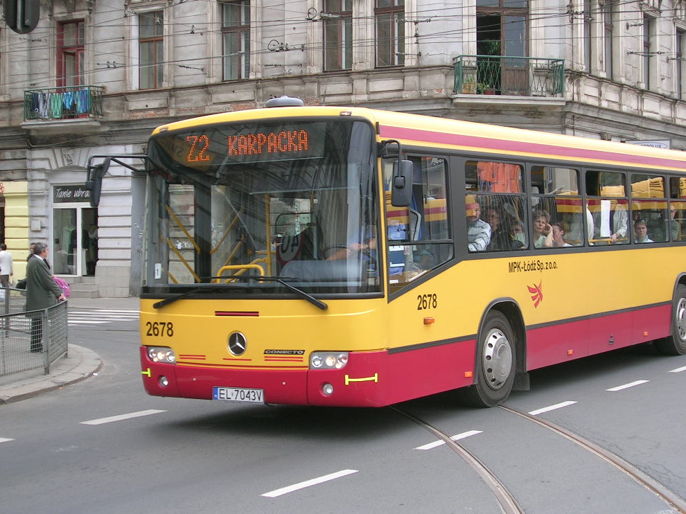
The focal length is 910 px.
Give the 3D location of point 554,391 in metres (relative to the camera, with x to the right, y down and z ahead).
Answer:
(2.49, 1.58, 10.68)

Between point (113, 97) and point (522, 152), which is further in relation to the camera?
point (113, 97)

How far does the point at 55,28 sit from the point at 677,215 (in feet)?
77.0

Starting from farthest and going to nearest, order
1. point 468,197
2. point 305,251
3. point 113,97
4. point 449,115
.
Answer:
point 113,97 > point 449,115 > point 468,197 > point 305,251

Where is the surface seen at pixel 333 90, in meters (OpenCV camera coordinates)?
(-0.27, -4.76, 25.89)

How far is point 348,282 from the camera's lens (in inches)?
300

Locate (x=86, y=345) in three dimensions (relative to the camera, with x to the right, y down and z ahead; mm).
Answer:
(-4776, 1648, 16931)

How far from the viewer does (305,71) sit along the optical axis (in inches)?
1037

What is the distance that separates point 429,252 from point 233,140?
6.90 feet

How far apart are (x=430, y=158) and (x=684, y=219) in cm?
697

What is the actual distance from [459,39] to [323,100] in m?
4.20

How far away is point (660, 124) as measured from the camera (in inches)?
1188

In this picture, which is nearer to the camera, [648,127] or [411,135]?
[411,135]

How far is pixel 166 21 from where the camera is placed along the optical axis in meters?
28.6

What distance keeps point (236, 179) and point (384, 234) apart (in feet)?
4.73

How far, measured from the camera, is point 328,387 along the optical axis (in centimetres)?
765

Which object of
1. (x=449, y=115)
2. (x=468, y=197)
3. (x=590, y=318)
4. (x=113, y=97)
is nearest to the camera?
(x=468, y=197)

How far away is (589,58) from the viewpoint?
88.4 ft

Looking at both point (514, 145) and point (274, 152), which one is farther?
point (514, 145)

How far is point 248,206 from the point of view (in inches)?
318

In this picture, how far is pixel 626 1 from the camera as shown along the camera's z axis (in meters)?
28.6

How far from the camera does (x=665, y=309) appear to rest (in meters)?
13.3

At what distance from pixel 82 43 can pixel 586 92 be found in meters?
16.4
